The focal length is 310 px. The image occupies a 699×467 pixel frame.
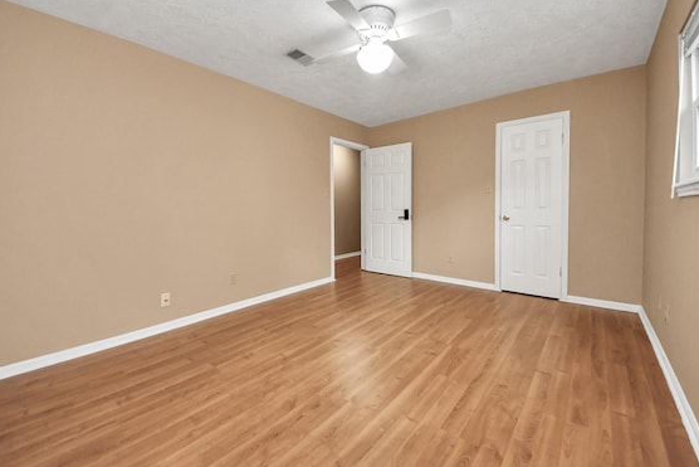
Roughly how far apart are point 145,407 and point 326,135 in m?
3.88

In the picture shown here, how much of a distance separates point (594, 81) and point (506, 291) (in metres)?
2.66

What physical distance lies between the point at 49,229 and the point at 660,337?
4.67 m

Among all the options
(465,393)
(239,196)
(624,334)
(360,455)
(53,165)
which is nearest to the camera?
(360,455)

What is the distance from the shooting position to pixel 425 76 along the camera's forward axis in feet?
11.0

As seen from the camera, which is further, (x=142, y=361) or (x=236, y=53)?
(x=236, y=53)

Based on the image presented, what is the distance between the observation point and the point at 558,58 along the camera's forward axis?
3.00 meters

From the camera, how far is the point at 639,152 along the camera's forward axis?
10.5 ft

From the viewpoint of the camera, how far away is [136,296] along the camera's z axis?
109 inches

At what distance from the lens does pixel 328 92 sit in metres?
3.86

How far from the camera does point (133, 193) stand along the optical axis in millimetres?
2734

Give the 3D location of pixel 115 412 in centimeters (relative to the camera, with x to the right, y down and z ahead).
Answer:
(-135, 102, 181)

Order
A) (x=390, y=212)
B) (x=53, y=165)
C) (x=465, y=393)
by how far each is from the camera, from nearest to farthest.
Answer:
1. (x=465, y=393)
2. (x=53, y=165)
3. (x=390, y=212)

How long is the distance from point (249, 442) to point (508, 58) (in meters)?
3.74

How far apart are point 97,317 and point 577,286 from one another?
487cm

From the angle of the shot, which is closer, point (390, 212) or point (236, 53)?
point (236, 53)

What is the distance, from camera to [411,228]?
5012 millimetres

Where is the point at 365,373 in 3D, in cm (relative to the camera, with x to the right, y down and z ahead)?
(11, 96, 218)

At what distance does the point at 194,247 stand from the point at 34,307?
1214mm

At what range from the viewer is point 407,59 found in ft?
9.84

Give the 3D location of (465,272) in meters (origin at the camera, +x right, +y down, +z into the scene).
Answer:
(1.69, 0.55, 4.49)

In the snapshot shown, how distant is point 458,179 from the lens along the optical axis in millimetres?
4491

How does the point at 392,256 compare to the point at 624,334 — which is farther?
the point at 392,256
